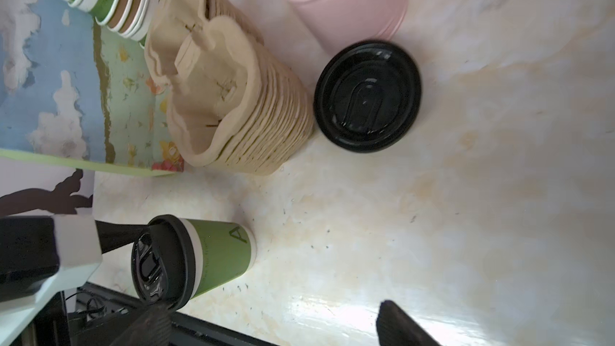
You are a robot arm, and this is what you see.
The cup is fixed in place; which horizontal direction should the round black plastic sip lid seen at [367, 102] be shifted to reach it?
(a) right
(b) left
(b)
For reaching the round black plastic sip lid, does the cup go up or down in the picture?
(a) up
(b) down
(a)
